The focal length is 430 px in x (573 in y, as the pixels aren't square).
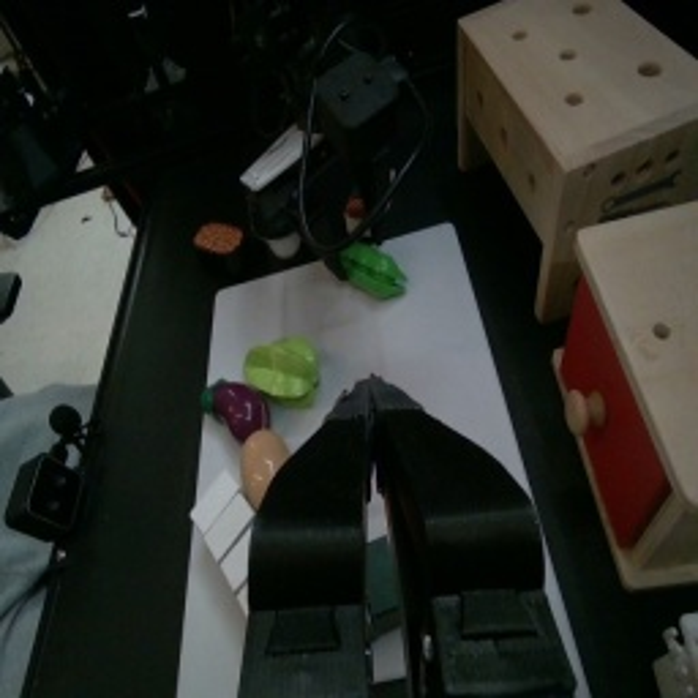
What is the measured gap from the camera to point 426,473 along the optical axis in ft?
0.29

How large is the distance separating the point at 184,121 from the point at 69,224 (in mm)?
1306

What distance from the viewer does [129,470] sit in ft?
1.25

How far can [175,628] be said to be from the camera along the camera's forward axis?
30.5cm

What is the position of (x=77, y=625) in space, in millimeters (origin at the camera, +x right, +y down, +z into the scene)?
(-207, 158, 321)

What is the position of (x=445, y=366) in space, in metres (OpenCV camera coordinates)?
(0.081, 0.013, 0.367)

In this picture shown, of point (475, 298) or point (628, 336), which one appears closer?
point (628, 336)

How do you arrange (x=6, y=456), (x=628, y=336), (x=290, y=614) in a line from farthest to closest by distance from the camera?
(x=6, y=456) → (x=628, y=336) → (x=290, y=614)

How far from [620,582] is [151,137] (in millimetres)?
770

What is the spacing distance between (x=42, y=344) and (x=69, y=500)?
4.112 feet

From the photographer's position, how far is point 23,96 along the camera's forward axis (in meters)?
0.58

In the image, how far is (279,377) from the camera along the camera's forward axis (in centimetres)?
36.3

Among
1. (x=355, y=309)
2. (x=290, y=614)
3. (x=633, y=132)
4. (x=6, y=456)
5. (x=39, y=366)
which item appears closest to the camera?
(x=290, y=614)

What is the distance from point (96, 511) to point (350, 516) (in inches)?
14.76

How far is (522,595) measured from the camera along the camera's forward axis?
71 mm

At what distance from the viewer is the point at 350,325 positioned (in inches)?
16.15

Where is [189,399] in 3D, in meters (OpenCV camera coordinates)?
(-0.154, 0.037, 0.406)

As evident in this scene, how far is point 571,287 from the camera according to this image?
35.6 centimetres

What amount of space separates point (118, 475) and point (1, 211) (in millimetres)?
440

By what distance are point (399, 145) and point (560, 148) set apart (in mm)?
274

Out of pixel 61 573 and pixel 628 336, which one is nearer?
pixel 628 336

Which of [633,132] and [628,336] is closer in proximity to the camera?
[628,336]

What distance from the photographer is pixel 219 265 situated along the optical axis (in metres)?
0.47
